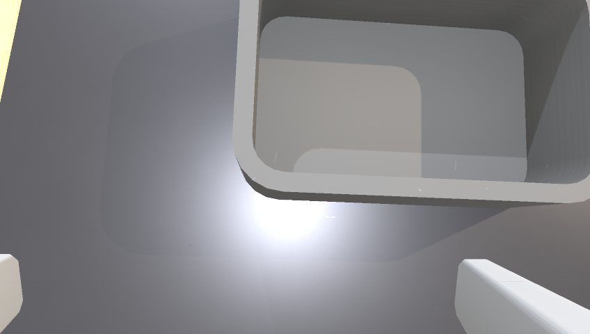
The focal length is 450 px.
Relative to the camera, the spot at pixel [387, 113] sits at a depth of 22 cm.
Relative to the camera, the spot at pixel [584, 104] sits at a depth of 18 cm.
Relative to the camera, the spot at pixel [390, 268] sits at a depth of 21 cm.
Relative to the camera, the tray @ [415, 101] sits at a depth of 22 cm.
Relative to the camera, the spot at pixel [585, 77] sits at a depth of 18 cm.
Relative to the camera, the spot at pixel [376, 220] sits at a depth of 21 cm.
